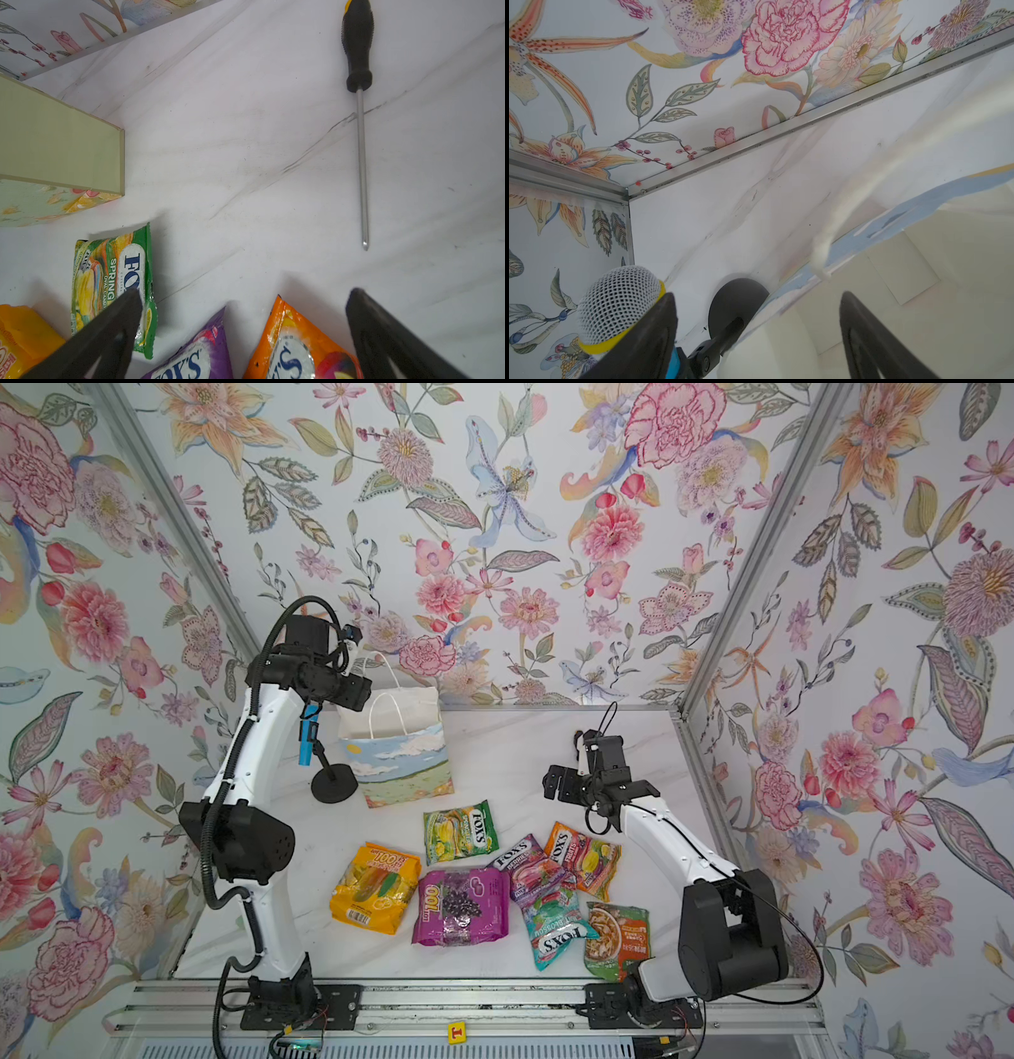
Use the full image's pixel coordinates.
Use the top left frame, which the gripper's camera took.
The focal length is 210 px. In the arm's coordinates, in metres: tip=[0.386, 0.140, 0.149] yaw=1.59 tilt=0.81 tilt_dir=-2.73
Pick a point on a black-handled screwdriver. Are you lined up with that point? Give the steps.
Black-handled screwdriver: at (358, 49)
Where the gripper would land if it went straight down: (289, 267)
Offset right in the image ≈ 0.087 m
Offset up in the image ≈ 0.199 m
Image right, in the arm's axes = (cos(yaw), sin(yaw)) = (cos(1.59), sin(1.59)) = (-0.019, 1.000)
Image up, in the arm's axes = (-sin(yaw), cos(yaw)) = (-1.000, -0.019)
Move = offset right · image right + offset up · image up = 0.087 · (-0.019, 1.000) + 0.199 · (-1.000, -0.019) = (-0.201, 0.083) m
Target = tip + move = (0.386, 0.140) + (-0.201, 0.083) = (0.185, 0.223) m
Distance to move = √((-0.201)² + 0.083²) = 0.217 m
Lined up (within 0.02 m)? 0.217 ≥ 0.02, so no
